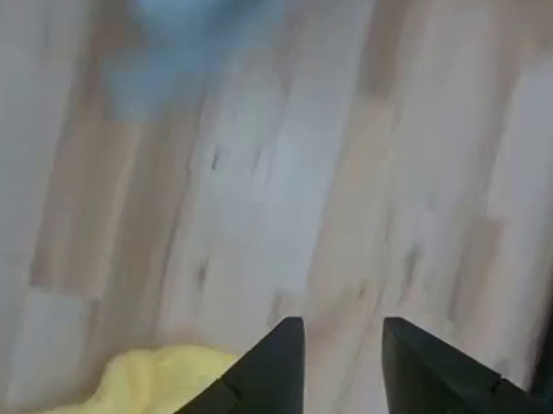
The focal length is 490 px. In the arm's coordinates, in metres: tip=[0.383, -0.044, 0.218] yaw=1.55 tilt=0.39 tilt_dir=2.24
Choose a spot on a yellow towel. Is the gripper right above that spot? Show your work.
Yellow towel: pixel (154, 378)
Where the gripper would land: (211, 239)
Offset right in the image: about -0.039 m
Offset up in the image: about -0.087 m
Image right, in the arm's axes = (cos(yaw), sin(yaw)) = (cos(1.55), sin(1.55)) = (0.021, 1.000)
Image up, in the arm's axes = (-sin(yaw), cos(yaw)) = (-1.000, 0.021)
Move = offset right * image right + offset up * image up = -0.039 * (0.021, 1.000) + (-0.087) * (-1.000, 0.021) = (0.086, -0.041) m
Target = tip + move = (0.383, -0.044) + (0.086, -0.041) = (0.469, -0.085) m
Length of the move = sqrt(0.086^2 + (-0.041)^2) = 0.095 m
Lined up (within 0.02 m)? 0.095 >= 0.02, so no
